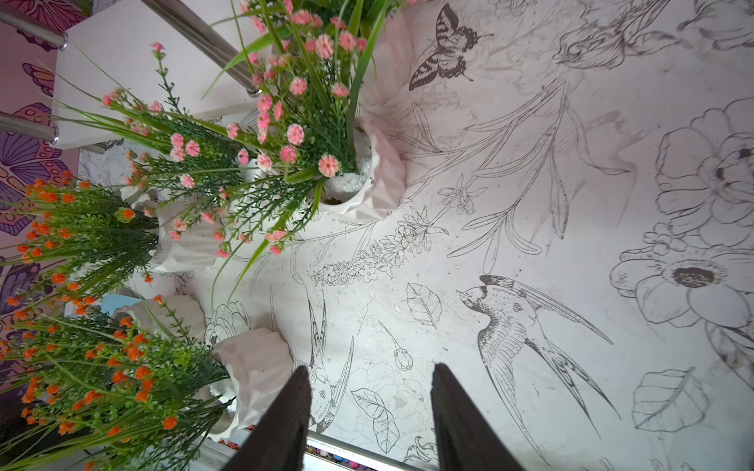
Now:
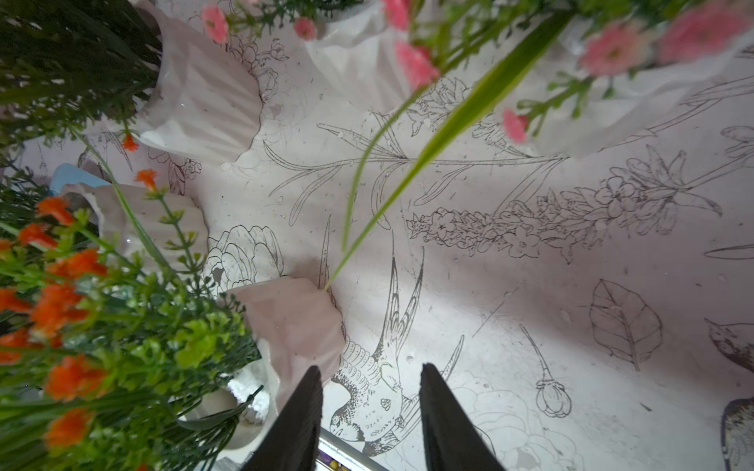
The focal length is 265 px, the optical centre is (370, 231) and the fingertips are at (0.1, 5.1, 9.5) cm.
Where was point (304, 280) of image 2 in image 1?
[263, 328]
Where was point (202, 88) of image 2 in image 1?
[183, 235]
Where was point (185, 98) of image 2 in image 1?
[175, 244]
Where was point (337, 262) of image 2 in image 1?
[279, 312]
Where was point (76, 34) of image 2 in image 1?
[119, 238]
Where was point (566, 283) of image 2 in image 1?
[393, 290]
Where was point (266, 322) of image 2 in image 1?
[231, 355]
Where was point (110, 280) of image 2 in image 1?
[149, 344]
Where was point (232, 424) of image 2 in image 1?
[216, 414]
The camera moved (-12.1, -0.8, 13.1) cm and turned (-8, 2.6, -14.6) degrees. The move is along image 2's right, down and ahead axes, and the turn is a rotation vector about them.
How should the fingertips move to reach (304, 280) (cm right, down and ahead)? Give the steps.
Match in image 1: (263, 328)
Lens distortion: small
Without the rotation = (263, 328) rotated by (8, -2.6, 14.6) degrees = (236, 259)
Parallax in x = 236 - 304 = -68 px
Pixels from centre = 236 - 370 = -134 px
Depth = (focal length * move right - pixels from centre * move ahead) / parallax = (265 * (-12.1) - (-134) * 13.1) / (-68) = (-3206.5 - (-1755.4)) / (-68) = -1451.1 / (-68) = 21.3 cm
Right of the camera: about -5.2 cm
Down from the camera: about 3.7 cm
Offset = (right, down, depth) - fingertips = (-5.2, 3.7, 21.3) - (0.1, 5.1, 9.5) = (-5.3, -1.4, 11.8) cm
Between the fingers? no
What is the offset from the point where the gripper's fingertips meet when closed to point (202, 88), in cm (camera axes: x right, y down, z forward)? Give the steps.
Match in image 1: (183, 235)
Lens distortion: small, but non-square pixels can throw off triangulation
Depth: about 19.0 cm
Right of the camera: about -12.1 cm
Down from the camera: about -9.5 cm
Offset = (right, down, depth) - fingertips = (-12.1, -9.5, 19.0) - (0.1, 5.1, 9.5) = (-12.2, -14.6, 9.5) cm
Between the fingers? no
